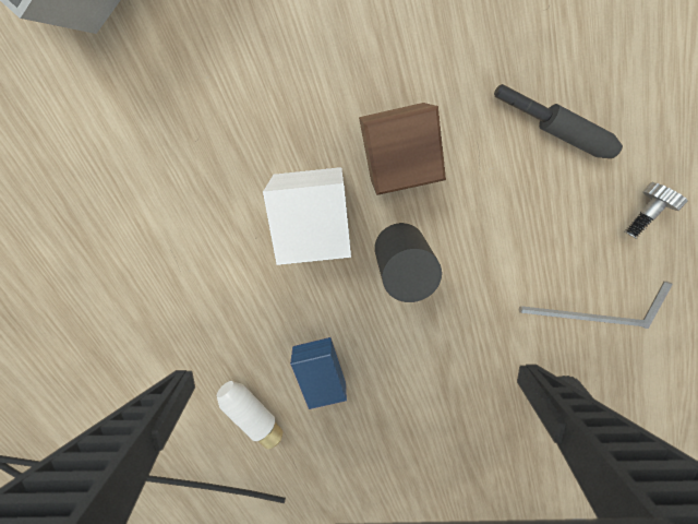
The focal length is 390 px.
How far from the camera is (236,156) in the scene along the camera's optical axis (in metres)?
0.200

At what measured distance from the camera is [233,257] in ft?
0.731

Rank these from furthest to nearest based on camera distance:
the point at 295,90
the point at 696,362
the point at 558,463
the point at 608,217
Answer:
the point at 558,463 > the point at 696,362 > the point at 608,217 > the point at 295,90

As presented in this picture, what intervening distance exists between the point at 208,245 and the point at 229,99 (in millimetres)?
77

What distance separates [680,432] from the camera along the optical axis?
29.8cm

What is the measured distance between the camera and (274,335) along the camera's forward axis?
24.6 cm

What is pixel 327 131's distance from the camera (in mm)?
197

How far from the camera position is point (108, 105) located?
0.616 feet

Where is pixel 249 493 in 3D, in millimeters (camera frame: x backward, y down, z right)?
(-300, 176, -76)

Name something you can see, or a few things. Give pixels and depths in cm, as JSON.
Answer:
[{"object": "block", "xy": [404, 147], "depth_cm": 17.0}, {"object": "cube", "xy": [308, 215], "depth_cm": 17.8}, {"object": "bolt", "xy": [654, 206], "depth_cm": 20.8}, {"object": "cylinder", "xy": [407, 263], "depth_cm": 18.8}, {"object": "hex key", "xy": [605, 318], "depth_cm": 24.7}, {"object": "plug", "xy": [564, 124], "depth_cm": 18.8}]

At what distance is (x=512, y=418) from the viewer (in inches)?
11.19

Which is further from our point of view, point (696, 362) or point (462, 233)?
point (696, 362)

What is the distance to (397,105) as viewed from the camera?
19.3 centimetres

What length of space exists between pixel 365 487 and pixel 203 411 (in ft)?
0.461

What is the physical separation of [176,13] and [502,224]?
7.50 inches

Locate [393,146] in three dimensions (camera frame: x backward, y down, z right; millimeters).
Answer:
(-170, -50, 19)

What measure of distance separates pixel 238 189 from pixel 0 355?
0.187 metres

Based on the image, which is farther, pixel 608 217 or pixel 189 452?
pixel 189 452
